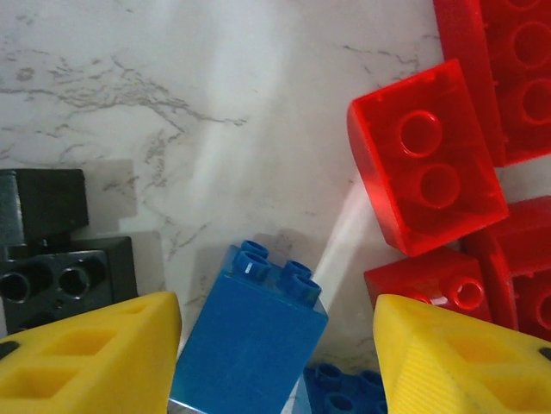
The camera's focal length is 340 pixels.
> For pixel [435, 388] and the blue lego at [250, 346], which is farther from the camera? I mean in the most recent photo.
blue lego at [250, 346]
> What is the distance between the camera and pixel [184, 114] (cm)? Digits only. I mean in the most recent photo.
11.2
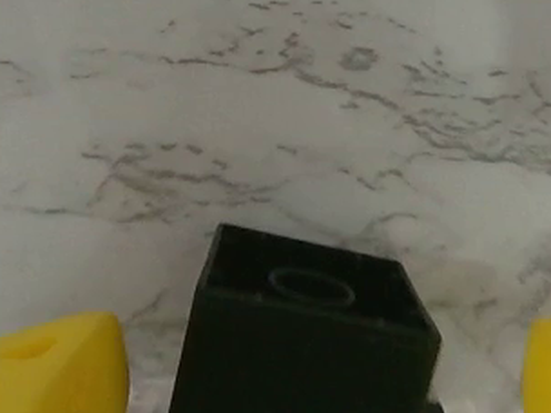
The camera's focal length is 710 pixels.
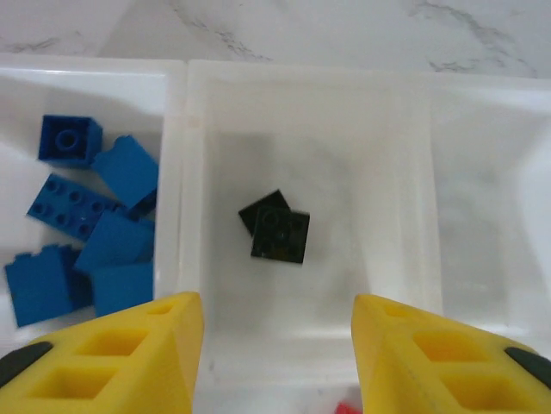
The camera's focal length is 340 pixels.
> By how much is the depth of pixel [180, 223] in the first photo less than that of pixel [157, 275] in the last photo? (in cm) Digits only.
4.4
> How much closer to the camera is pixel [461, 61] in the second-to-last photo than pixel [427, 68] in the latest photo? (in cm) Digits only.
16.5
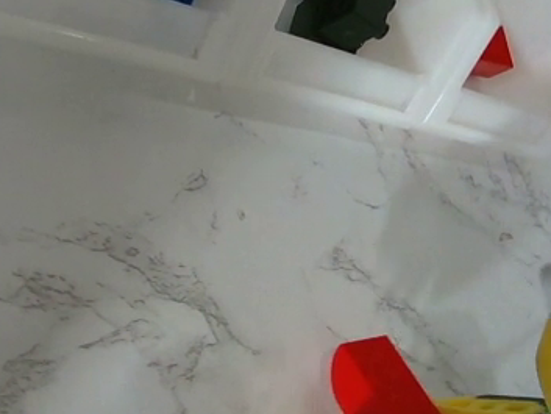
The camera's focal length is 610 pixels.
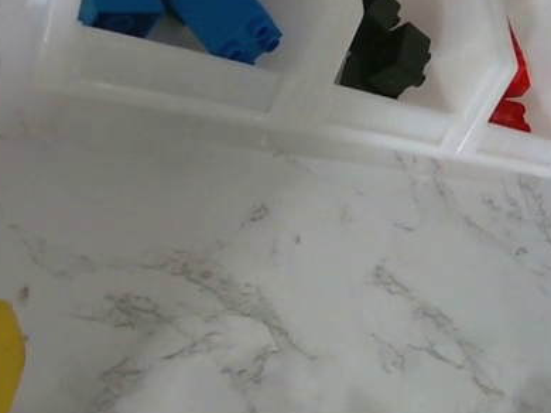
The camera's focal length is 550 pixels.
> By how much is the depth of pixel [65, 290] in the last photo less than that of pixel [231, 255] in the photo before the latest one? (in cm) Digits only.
4.5
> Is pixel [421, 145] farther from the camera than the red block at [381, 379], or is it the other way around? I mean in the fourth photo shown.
pixel [421, 145]
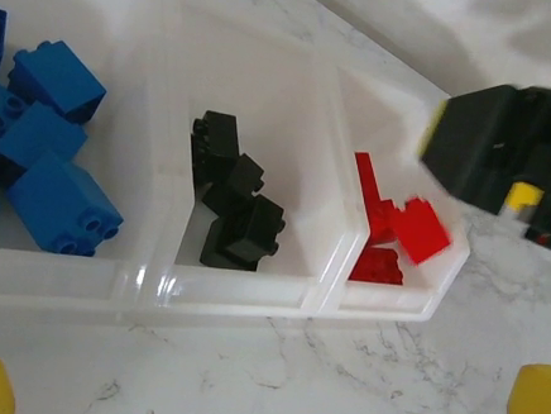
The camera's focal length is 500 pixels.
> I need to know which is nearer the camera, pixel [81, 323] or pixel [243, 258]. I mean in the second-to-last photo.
pixel [81, 323]
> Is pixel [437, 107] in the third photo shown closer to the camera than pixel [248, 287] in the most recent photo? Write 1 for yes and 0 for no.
1
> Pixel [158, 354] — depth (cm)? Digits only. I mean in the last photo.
27.7
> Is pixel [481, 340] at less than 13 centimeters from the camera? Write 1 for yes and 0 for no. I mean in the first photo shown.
1
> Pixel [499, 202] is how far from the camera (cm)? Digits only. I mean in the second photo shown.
11.8
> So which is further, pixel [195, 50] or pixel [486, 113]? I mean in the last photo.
pixel [195, 50]
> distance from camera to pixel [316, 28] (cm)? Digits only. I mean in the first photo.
11.1
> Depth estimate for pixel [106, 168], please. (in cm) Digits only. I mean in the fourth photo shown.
24.6
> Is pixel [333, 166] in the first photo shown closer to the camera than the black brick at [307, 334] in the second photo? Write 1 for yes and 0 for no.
0
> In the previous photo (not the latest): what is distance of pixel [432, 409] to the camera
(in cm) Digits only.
32.1
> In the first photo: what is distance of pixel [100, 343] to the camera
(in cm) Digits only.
7.2
